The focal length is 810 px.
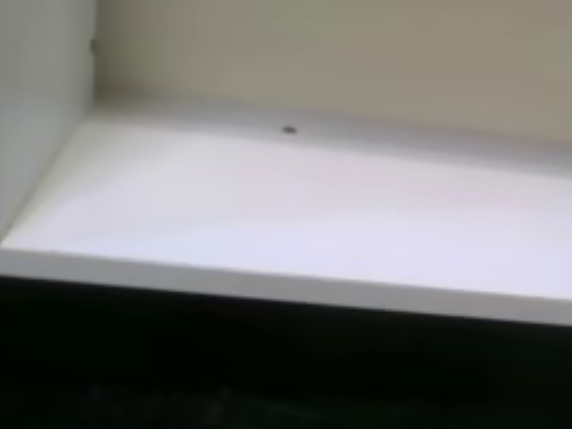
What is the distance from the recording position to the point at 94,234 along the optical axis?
13.28 inches

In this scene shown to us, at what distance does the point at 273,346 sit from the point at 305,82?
163 mm

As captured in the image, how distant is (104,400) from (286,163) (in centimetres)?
14.8

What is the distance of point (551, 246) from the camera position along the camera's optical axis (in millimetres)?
373

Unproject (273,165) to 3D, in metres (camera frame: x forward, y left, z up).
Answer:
(0.420, 0.005, 0.025)

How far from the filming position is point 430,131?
49.9 cm

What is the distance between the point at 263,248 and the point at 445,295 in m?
0.078

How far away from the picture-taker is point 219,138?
1.465 feet

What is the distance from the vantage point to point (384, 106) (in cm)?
49.8

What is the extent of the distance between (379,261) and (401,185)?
8.7 centimetres

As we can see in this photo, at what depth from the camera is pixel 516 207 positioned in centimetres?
41.0

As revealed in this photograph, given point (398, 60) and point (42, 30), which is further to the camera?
point (398, 60)

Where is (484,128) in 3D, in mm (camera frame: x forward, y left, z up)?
(503, -127, 55)

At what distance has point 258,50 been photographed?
0.485 metres

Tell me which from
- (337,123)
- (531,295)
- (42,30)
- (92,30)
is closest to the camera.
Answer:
(531,295)

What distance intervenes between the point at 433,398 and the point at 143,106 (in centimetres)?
23.2

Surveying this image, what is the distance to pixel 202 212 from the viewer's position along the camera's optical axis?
36.6cm

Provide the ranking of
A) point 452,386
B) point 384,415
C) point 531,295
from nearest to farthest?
point 531,295, point 384,415, point 452,386

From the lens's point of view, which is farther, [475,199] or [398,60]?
[398,60]

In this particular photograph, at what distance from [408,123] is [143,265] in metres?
0.235

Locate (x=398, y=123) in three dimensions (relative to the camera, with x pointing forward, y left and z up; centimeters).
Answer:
(50.2, -7.2, 5.7)

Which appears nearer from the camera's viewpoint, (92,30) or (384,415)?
(384,415)

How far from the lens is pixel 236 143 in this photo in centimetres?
44.2
